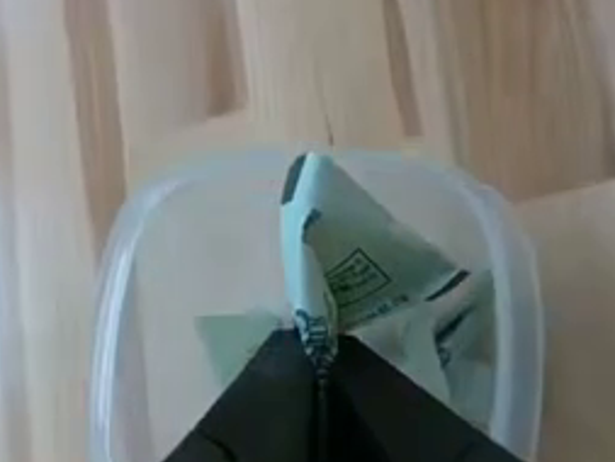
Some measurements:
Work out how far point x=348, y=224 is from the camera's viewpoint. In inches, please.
4.4 in.

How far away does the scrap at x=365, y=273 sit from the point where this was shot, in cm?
11.7 cm.

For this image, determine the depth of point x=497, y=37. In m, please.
0.196 m.

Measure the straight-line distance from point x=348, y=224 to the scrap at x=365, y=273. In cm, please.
0.9 cm.

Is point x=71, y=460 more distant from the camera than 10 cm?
Yep.

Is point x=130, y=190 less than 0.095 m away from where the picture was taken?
Nope.

